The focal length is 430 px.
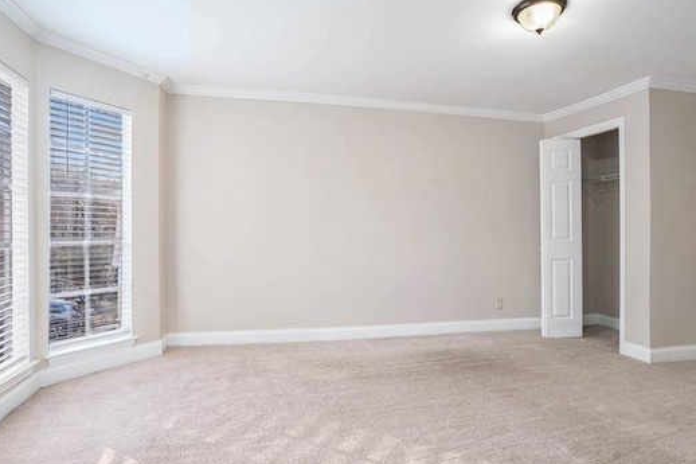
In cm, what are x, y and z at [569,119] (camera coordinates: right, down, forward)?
(249, -127, 483)

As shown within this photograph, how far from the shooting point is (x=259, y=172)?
440cm

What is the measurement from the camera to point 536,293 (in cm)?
511

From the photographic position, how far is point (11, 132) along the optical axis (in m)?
2.86

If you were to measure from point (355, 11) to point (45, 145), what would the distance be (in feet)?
7.92

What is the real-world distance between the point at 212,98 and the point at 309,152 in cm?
109

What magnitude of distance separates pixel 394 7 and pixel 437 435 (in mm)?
2579

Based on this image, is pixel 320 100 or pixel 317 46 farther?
pixel 320 100

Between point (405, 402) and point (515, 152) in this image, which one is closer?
point (405, 402)

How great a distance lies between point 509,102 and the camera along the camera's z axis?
4.65 m

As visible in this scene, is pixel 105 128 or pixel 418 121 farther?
pixel 418 121

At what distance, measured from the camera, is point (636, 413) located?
9.09ft

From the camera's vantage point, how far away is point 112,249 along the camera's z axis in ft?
12.1

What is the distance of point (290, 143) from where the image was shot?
448 cm

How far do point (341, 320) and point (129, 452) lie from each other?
2.57 m

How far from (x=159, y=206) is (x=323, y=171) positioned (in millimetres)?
1635

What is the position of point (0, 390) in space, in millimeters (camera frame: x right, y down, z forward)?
(-2117, 966, 2649)

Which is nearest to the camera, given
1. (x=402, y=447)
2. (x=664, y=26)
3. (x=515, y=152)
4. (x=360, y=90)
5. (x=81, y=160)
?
(x=402, y=447)

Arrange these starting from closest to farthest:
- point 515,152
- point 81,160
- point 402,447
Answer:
point 402,447
point 81,160
point 515,152

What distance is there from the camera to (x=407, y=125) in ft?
15.7

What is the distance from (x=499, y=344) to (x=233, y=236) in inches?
115

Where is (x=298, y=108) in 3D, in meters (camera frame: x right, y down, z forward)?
(-0.51, -1.29, 4.49)

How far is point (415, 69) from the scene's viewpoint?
3.69m
